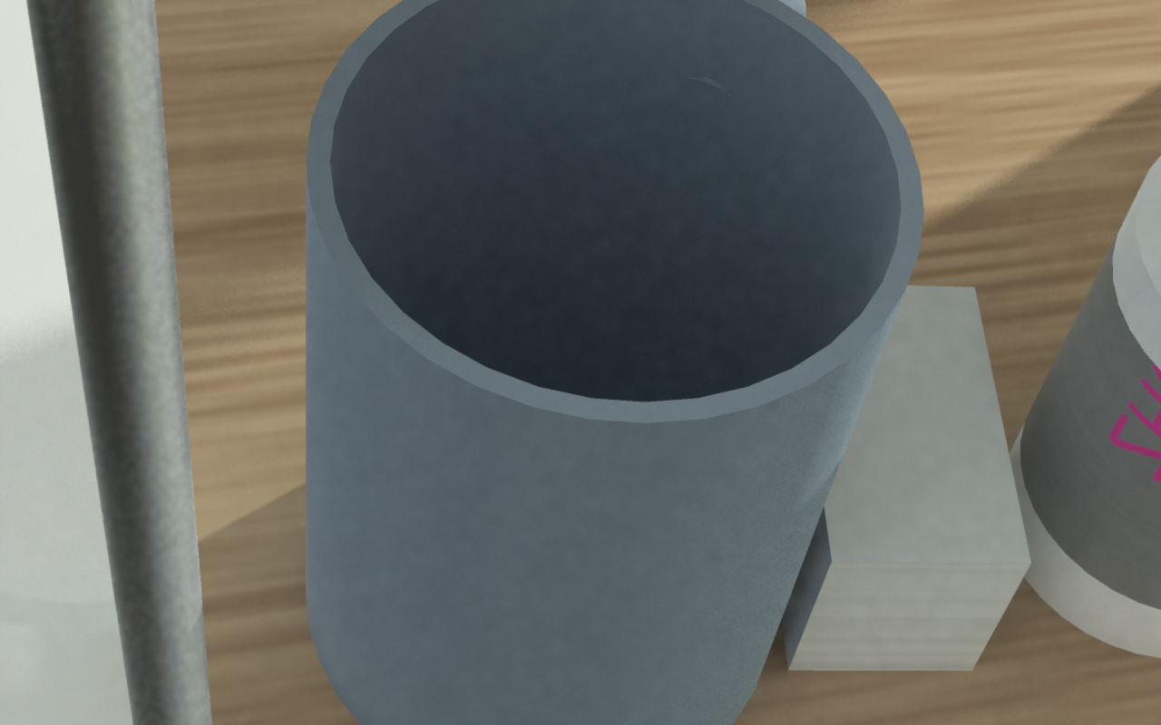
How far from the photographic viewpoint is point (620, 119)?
1.029 feet

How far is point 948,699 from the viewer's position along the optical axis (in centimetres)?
35.1

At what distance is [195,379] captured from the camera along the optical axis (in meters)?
0.372

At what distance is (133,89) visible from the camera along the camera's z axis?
16.0 centimetres

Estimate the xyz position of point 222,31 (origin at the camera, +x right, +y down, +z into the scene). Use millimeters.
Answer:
(-72, -67, 423)

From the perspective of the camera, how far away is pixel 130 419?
19.4 centimetres

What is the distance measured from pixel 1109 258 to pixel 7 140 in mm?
519

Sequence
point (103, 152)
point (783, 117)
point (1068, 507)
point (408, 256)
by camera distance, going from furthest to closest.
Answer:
point (1068, 507)
point (408, 256)
point (783, 117)
point (103, 152)

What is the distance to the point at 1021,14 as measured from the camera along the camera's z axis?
1.479 ft

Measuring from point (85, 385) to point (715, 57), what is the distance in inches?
5.19

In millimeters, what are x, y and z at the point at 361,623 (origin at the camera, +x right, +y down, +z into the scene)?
(-32, 39, 310)

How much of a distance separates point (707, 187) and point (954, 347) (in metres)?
0.058

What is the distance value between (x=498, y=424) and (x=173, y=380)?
6.3 centimetres

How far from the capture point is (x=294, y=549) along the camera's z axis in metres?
0.354

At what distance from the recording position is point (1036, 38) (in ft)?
1.466

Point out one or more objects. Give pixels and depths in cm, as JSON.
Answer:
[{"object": "mug", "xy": [593, 276], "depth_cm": 34.4}]

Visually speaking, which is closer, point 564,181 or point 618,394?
point 564,181

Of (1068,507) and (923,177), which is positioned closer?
(1068,507)
